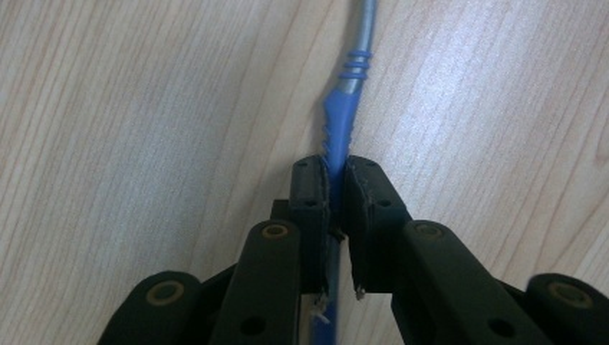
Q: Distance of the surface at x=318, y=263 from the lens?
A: 7.9 centimetres.
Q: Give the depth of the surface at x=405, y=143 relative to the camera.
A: 10.9 centimetres.
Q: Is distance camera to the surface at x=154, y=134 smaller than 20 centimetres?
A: Yep.
